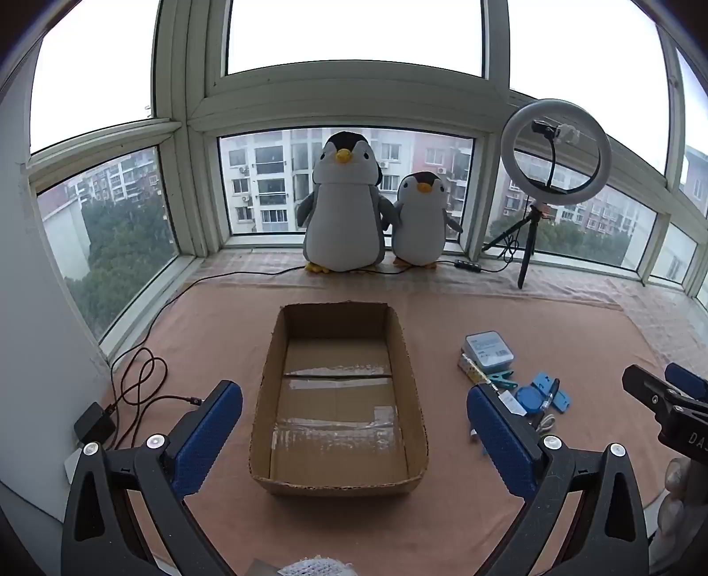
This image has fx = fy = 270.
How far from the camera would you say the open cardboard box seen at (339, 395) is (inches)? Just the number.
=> 13.6
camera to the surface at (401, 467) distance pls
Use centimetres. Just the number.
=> 26.3
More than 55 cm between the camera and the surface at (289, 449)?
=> no
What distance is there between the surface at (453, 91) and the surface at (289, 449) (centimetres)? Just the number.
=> 67.8
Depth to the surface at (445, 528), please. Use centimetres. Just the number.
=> 20.2
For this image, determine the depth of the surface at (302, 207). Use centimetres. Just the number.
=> 55.6
